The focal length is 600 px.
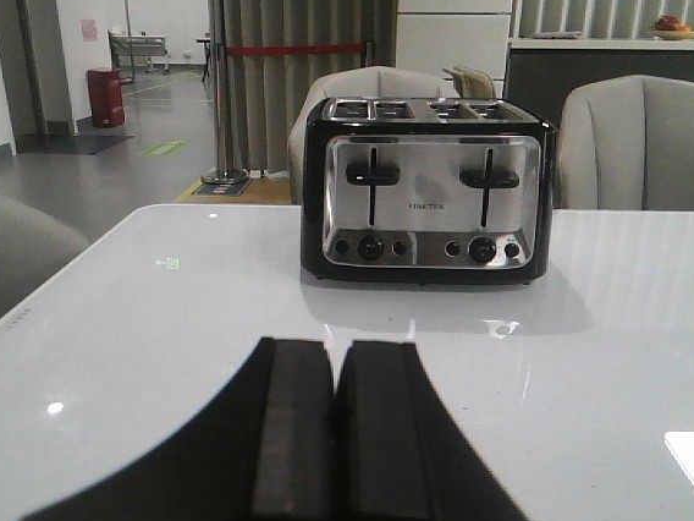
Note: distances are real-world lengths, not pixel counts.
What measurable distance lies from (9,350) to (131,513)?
0.53 meters

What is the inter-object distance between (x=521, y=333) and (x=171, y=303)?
0.34 m

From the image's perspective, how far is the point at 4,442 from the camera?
16.01 inches

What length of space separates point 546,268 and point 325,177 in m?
0.26

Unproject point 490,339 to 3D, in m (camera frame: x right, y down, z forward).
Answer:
(0.130, 0.071, 0.546)

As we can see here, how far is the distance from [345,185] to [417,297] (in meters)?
0.14

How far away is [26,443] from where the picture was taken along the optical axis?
1.331 ft

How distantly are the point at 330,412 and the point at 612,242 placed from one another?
78.1cm

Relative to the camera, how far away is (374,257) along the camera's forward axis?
0.63 metres

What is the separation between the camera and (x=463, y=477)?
0.260 ft

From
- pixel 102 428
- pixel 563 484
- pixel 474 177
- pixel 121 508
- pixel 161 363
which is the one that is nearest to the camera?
pixel 121 508

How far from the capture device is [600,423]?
1.416 ft

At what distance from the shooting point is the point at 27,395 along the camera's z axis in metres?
0.46

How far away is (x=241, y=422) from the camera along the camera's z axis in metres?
0.09

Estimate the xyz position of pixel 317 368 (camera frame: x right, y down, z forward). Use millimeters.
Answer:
(-5, 19, 107)

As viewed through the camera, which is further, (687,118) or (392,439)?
(687,118)

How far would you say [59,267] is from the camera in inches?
28.66

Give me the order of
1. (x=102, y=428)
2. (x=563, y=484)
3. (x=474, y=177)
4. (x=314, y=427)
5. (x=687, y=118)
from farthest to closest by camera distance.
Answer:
(x=687, y=118) → (x=474, y=177) → (x=102, y=428) → (x=563, y=484) → (x=314, y=427)

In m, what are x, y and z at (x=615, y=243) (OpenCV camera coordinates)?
(0.348, -0.022, 0.787)

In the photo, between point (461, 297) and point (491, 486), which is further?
point (461, 297)

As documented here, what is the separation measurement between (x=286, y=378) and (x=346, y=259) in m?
0.53

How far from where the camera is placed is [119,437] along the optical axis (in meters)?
0.41

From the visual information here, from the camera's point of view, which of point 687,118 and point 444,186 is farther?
point 687,118
